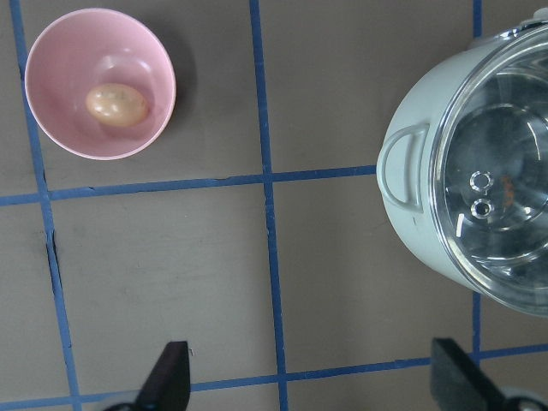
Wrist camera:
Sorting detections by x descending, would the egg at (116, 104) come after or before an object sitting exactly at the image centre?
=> After.
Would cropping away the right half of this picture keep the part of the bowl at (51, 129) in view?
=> Yes.
